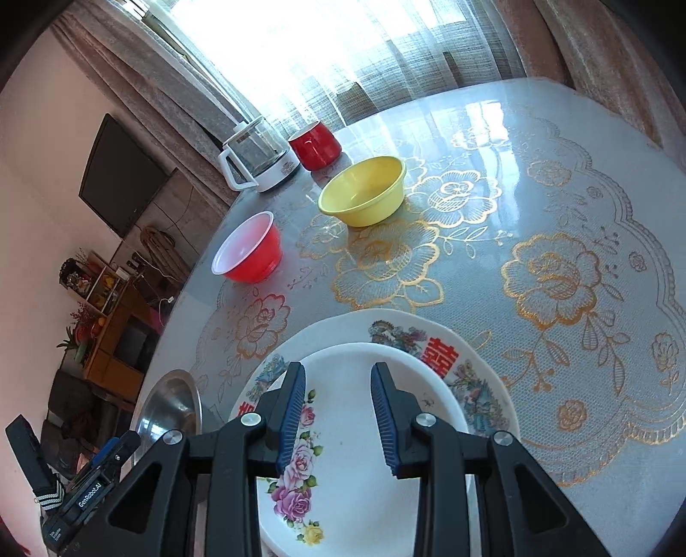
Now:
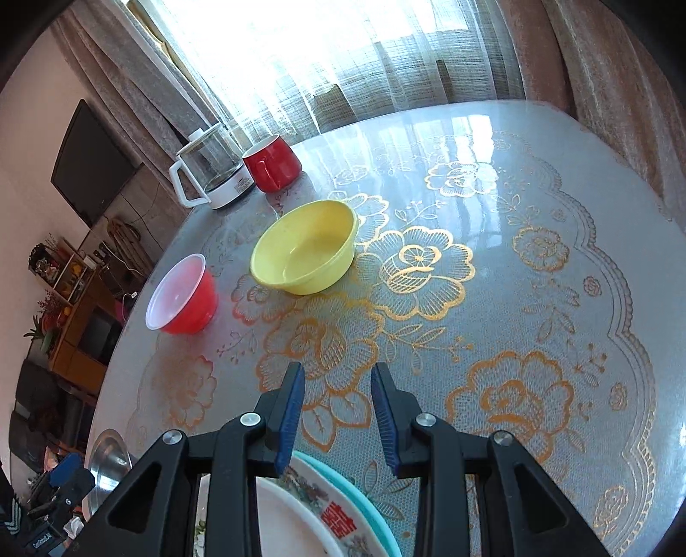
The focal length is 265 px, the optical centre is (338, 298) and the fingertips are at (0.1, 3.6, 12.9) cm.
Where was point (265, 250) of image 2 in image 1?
[328, 197]
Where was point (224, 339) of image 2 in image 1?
[293, 275]
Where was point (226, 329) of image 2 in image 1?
[294, 268]
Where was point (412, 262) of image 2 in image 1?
[452, 192]
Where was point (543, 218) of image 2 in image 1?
[548, 155]
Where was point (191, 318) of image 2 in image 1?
[258, 266]
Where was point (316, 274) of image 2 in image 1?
[380, 198]
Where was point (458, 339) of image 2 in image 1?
[499, 232]
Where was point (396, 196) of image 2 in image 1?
[429, 155]
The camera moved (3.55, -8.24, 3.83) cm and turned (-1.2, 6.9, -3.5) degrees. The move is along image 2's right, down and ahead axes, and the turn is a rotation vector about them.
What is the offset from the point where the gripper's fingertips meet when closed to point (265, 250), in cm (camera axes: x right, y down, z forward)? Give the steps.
In image 1: (328, 197)
Lens distortion: too large to triangulate
Depth ≈ 26.3 cm
Right of the camera ≈ -7.5 cm
Down from the camera ≈ -5.0 cm
Offset = (right, down, depth) − fingertips = (-7.5, -5.0, 26.3) − (0.1, 3.6, 12.9) = (-7.6, -8.6, 13.4) cm
Between the fingers? no
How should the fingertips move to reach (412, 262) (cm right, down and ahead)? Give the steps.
In image 1: (452, 192)
Lens distortion: too large to triangulate
Depth ≈ 22.4 cm
Right of the camera ≈ 6.5 cm
Down from the camera ≈ -3.1 cm
Offset = (right, down, depth) − fingertips = (6.5, -3.1, 22.4) − (0.1, 3.6, 12.9) = (6.4, -6.7, 9.5) cm
Between the fingers? no
